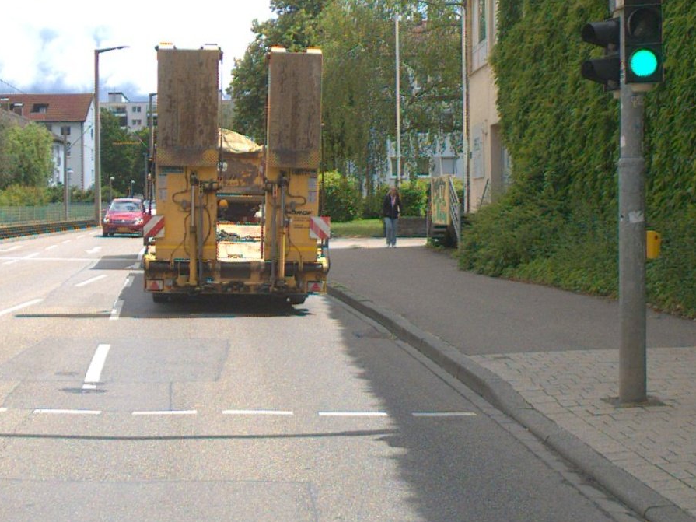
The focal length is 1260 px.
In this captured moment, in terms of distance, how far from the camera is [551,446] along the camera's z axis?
27.3 feet

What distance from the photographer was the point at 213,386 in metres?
10.8

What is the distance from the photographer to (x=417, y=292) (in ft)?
64.6

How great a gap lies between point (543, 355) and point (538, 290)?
7.42 metres

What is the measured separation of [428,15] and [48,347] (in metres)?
38.4

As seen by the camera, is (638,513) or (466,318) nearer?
(638,513)

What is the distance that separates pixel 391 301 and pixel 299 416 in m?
9.30

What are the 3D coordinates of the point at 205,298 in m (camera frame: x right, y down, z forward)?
(-1.91, 0.48, 16.74)

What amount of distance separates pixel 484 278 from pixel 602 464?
14.8 meters

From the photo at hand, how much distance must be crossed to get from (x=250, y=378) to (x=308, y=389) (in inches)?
33.5

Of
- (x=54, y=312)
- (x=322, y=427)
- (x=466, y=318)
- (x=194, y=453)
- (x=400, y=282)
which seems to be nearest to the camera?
(x=194, y=453)

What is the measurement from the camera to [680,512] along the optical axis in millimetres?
6341

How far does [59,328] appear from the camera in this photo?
15.4 meters

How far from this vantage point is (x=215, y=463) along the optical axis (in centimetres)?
756

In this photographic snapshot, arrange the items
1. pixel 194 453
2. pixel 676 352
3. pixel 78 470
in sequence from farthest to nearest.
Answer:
pixel 676 352 → pixel 194 453 → pixel 78 470

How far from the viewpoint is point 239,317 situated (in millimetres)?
17386

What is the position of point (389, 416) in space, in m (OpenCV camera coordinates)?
(0.31, 1.10, 9.40)

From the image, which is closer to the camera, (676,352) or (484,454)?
(484,454)

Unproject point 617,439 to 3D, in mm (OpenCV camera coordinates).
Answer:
(1723, 1093, 8264)

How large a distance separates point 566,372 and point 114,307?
9.22 meters

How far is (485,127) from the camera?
114ft

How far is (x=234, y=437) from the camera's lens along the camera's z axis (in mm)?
8417

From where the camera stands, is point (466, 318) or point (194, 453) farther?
point (466, 318)
